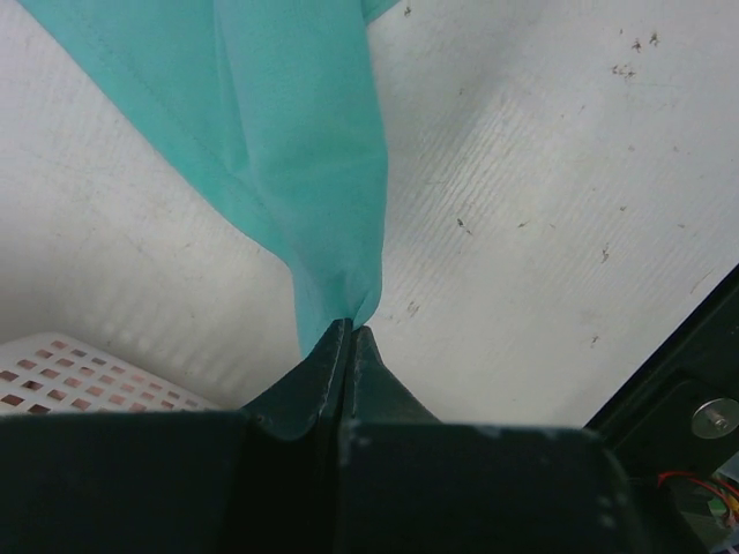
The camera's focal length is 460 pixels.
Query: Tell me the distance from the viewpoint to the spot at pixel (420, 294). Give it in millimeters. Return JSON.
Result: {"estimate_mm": 245}
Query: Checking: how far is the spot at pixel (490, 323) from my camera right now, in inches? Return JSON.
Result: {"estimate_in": 9.9}
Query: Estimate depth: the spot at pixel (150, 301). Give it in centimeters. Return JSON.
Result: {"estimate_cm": 24.7}
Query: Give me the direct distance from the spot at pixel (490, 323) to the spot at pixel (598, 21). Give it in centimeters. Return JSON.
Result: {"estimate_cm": 15.1}
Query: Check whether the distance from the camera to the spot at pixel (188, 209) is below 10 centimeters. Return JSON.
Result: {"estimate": false}
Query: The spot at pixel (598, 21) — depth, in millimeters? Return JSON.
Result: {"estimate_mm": 193}
